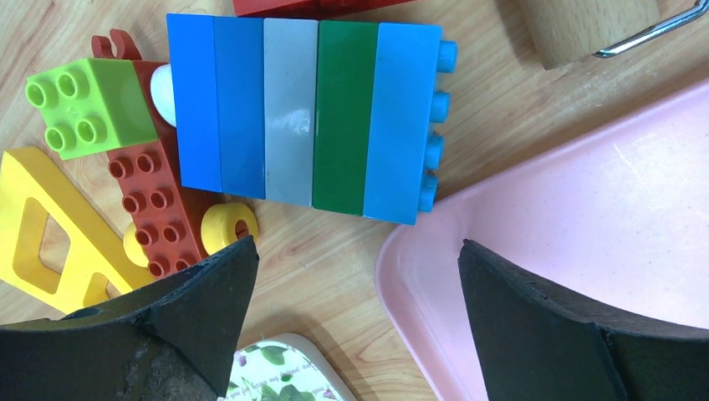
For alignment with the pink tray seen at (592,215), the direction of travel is right.
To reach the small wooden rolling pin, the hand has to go right.
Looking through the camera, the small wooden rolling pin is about 0.098 m away.
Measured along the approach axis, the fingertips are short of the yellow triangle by 0.045 m.
